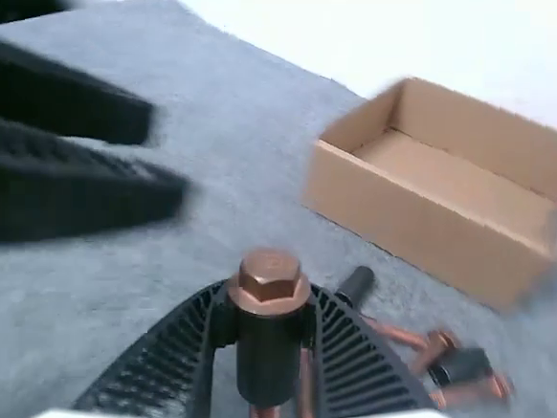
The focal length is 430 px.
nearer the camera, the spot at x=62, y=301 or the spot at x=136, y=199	the spot at x=136, y=199
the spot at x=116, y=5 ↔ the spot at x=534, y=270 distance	0.657 m
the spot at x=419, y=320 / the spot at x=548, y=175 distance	0.236 m
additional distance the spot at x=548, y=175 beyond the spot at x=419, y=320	0.120 m
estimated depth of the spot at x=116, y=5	0.659 m
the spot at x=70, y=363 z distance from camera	0.259 m
